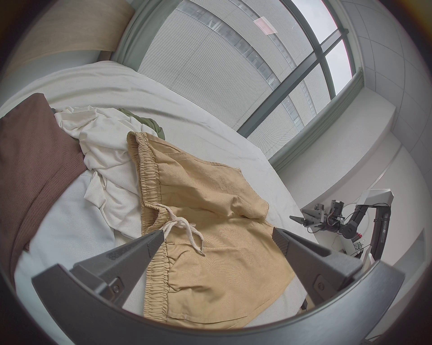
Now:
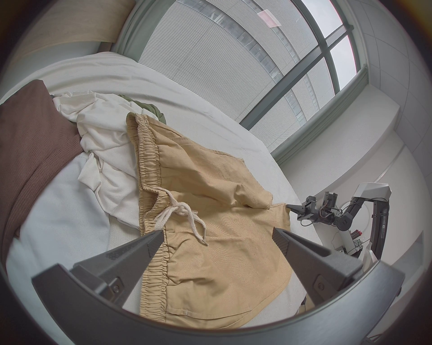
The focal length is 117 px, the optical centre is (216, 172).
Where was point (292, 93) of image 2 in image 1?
[289, 99]
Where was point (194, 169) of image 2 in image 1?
[192, 186]
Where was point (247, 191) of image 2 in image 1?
[244, 202]
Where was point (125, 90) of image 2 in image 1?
[124, 103]
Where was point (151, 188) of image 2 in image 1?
[152, 205]
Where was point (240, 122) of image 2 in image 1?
[238, 130]
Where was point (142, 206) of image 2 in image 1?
[144, 221]
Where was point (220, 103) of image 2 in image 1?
[218, 112]
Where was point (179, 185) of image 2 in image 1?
[178, 200]
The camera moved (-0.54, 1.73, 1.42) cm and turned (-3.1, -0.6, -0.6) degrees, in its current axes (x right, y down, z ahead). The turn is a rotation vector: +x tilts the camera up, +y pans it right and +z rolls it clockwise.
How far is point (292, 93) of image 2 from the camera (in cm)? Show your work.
In image 1: (289, 99)
Lens distortion: too large to triangulate
Estimated depth ≈ 109.5 cm
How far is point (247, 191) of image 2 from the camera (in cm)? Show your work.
In image 1: (244, 202)
Lens distortion: small
With the camera's turn undone = (244, 202) rotated by (3.1, 0.6, 0.6) degrees = (245, 196)
Disparity in y = 196 - 191 = 5 px, too small to triangulate
Estimated depth ≈ 30.7 cm
